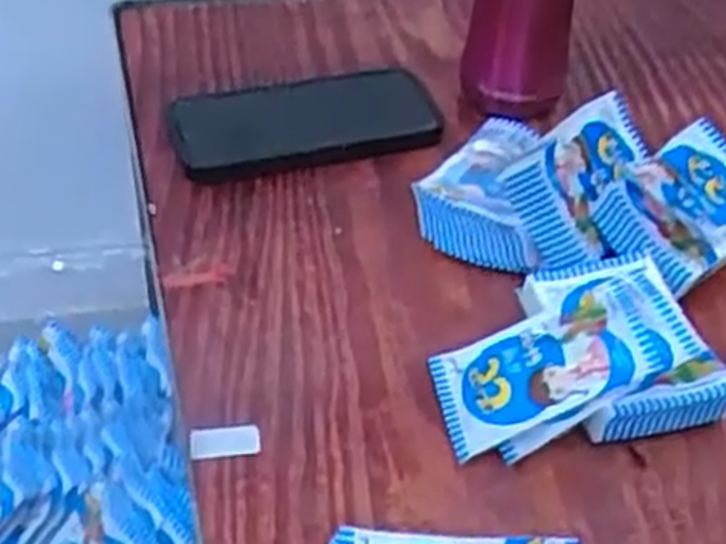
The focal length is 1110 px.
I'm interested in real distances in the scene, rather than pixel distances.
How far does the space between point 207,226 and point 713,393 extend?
0.298 m

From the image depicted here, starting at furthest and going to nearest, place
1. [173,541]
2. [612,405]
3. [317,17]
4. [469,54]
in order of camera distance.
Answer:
[317,17]
[469,54]
[173,541]
[612,405]

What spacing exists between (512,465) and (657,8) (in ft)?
1.817

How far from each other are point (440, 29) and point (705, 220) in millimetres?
311

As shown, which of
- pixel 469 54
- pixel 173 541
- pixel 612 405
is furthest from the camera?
pixel 469 54

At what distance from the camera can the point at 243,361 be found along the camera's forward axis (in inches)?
22.76

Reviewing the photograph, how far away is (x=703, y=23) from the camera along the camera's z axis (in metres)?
0.910

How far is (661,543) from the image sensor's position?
485mm

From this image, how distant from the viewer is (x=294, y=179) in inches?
26.79

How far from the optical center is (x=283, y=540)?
48.0 centimetres

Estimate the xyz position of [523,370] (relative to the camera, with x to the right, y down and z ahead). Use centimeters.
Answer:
(7.7, 4.7, 53.1)

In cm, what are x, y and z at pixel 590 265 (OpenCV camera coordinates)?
(12.5, -0.4, 60.9)

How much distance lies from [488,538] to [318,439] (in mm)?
97

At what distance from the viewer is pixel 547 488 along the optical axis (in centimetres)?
50.4

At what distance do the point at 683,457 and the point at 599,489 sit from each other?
51mm

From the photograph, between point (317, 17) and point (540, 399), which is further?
point (317, 17)

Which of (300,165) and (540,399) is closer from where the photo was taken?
(540,399)

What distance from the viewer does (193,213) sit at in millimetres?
665

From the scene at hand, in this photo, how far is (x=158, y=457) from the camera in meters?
0.691

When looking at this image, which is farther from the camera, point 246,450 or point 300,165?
point 300,165

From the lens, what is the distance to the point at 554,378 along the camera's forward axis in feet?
1.697

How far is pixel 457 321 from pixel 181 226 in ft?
0.599

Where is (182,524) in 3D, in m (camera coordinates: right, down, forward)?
(-0.109, 0.153, 0.666)
